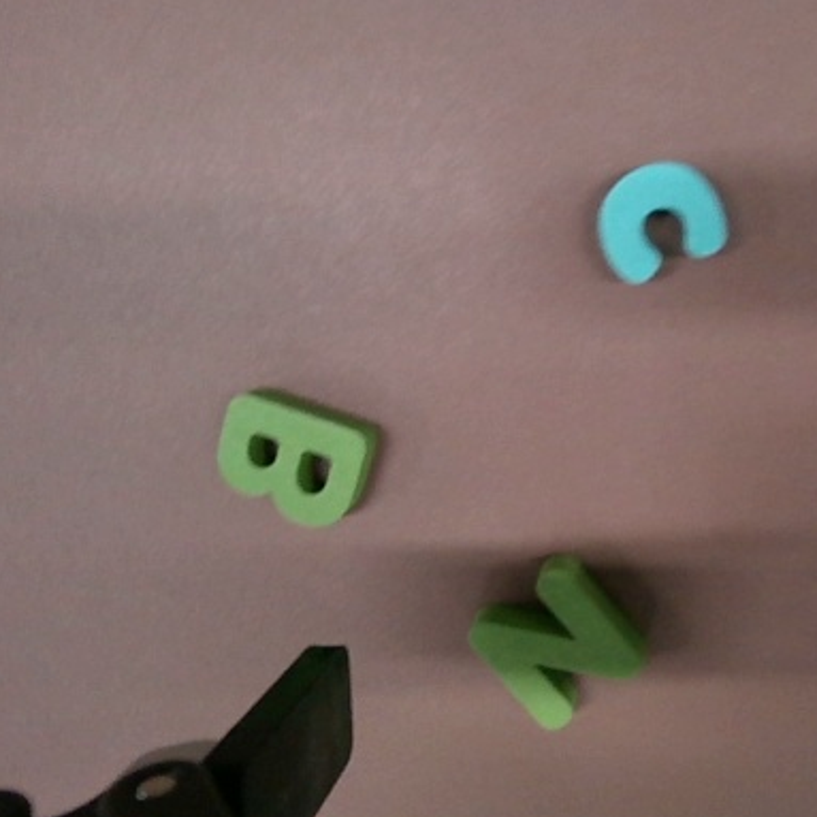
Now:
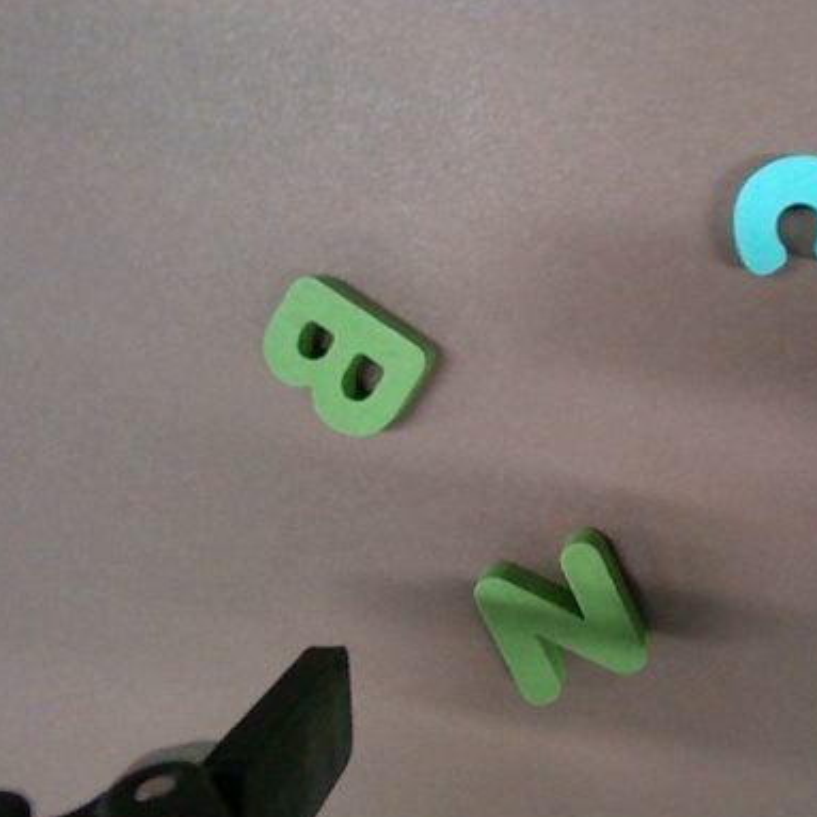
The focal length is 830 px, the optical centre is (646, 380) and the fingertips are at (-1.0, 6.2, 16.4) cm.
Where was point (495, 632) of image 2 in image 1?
[497, 670]
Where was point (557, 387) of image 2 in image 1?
[493, 433]
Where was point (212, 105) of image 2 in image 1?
[119, 266]
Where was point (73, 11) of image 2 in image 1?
out of view
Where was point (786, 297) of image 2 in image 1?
[672, 297]
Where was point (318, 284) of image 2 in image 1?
[252, 398]
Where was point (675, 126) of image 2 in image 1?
[530, 170]
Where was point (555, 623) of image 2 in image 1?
[549, 650]
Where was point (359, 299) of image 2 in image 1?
[293, 402]
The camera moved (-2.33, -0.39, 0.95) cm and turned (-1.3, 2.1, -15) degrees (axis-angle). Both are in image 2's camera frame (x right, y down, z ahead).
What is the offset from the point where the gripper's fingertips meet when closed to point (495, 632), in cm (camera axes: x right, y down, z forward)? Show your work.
Match in image 1: (497, 670)
Lens distortion: small
Corrected for the turn = (497, 670) rotated by (1.3, -2.1, 15) degrees = (399, 599)
Parallax in x = 399 - 495 = -96 px
Pixels from centre = 399 - 646 = -247 px
Depth = (focal length · move right - pixels from centre · move ahead) / parallax = (830 · (-2.33) - (-247) · 0.95) / (-96) = (-1933.9 - (-234.65)) / (-96) = -1699.25 / (-96) = 17.7 cm
Right of the camera = (x - centre x) · depth / focal length = (495 - 646) · 17.7 / 830 = -3.2 cm
Down from the camera = (y - centre y) · depth / focal length = (632 - 380) · 17.7 / 830 = 5.4 cm
From the fingertips = (right, down, depth) - fingertips = (-3.2, 5.4, 17.7) - (-1.0, 6.2, 16.4) = (-2.2, -0.8, 1.3) cm
Between the fingers? maybe
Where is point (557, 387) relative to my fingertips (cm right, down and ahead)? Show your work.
Match in image 1: (493, 433)
Lens distortion: small
Corrected for the turn = (493, 433) rotated by (1.3, -2.1, 15) degrees = (456, 369)
Parallax in x = 456 - 557 = -101 px
Pixels from centre = 456 - 646 = -190 px
Depth = (focal length · move right - pixels from centre · move ahead) / parallax = (830 · (-2.33) - (-190) · 0.95) / (-101) = (-1933.9 - (-180.5)) / (-101) = -1753.4 / (-101) = 17.4 cm
Right of the camera = (x - centre x) · depth / focal length = (557 - 646) · 17.4 / 830 = -1.9 cm
Down from the camera = (y - centre y) · depth / focal length = (387 - 380) · 17.4 / 830 = 0.1 cm
From the fingertips = (right, down, depth) - fingertips = (-1.9, 0.1, 17.4) - (-1.0, 6.2, 16.4) = (-0.9, -6.1, 1.0) cm
Between the fingers? no
